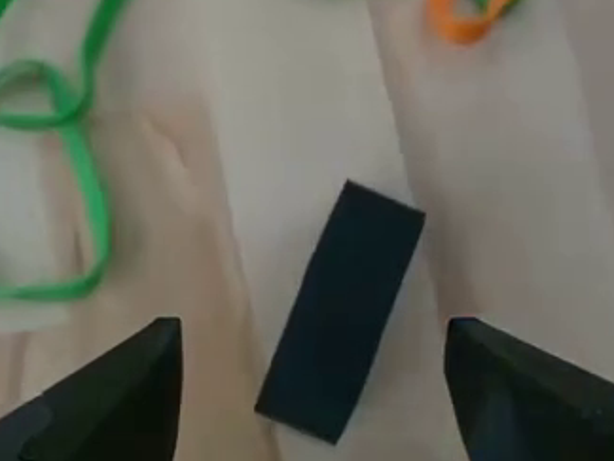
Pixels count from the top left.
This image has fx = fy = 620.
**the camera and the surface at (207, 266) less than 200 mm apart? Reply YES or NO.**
YES

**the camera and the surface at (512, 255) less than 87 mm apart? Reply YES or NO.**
NO

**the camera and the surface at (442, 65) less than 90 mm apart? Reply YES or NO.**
NO

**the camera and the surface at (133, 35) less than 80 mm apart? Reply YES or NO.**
NO

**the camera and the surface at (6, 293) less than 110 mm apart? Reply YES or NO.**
NO

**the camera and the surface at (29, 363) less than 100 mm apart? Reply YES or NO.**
NO

